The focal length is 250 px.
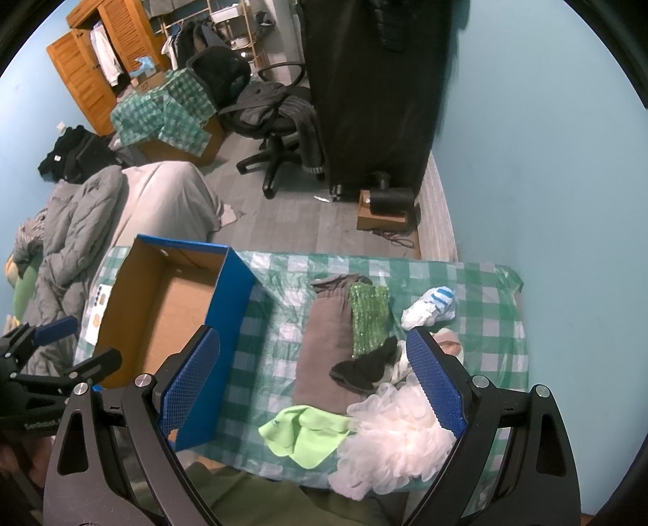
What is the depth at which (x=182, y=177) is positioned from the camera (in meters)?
1.093

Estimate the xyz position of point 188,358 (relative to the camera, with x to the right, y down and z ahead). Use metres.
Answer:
(-0.049, 0.038, 0.084)

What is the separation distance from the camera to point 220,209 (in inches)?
56.21

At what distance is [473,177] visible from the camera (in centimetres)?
55.0

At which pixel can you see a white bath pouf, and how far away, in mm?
[397,441], 211 mm

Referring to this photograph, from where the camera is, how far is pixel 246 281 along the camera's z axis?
0.402 metres

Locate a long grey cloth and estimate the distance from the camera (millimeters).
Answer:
[324,348], 319 millimeters

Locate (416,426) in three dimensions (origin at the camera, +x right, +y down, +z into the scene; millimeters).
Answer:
(113, 180, 214)

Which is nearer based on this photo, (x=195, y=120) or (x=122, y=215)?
(x=122, y=215)

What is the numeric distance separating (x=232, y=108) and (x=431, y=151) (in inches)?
34.63

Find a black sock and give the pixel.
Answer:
(363, 366)

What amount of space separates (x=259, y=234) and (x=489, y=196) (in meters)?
1.137

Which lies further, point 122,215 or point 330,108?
point 122,215

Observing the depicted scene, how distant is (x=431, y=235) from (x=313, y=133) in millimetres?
733

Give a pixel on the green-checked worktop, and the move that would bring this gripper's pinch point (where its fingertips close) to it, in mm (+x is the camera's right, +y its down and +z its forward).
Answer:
(276,324), offset (-62, 64, 265)

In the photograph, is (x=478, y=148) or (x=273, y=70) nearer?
(x=478, y=148)

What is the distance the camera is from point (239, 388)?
13.87 inches

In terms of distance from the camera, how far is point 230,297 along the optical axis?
354 millimetres

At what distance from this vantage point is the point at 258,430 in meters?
0.311

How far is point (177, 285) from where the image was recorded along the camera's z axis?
449 millimetres

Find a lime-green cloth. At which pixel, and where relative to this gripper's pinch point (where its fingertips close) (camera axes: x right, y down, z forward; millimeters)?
[304, 433], offset (-15, 218, 180)

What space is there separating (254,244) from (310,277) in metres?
0.964
